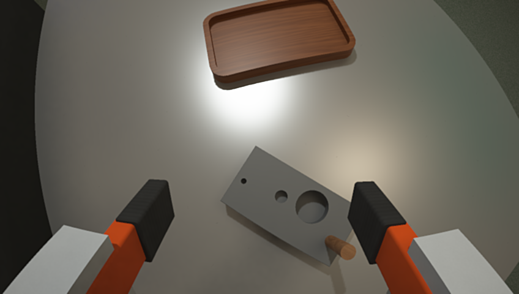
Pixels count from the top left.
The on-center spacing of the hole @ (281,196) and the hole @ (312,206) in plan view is 0.033 m.
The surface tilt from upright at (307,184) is 90°.
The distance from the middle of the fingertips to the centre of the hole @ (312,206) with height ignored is 0.042 m.
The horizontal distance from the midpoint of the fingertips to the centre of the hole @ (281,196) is 0.014 m.
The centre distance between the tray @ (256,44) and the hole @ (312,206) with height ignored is 0.227 m.
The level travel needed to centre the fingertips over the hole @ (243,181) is 0.035 m.
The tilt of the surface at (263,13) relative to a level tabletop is 2°.
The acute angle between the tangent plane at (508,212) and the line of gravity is 90°.
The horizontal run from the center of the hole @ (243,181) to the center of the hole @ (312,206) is 0.073 m.
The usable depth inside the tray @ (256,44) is 0.011 m.
